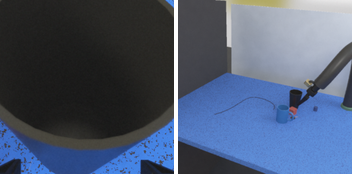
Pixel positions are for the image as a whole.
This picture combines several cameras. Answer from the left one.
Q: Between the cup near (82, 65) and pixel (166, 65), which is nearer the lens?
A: pixel (166, 65)
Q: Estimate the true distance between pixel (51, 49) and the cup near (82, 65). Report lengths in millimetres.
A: 25
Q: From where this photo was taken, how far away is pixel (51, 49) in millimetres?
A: 140
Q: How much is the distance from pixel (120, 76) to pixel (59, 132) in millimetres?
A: 64
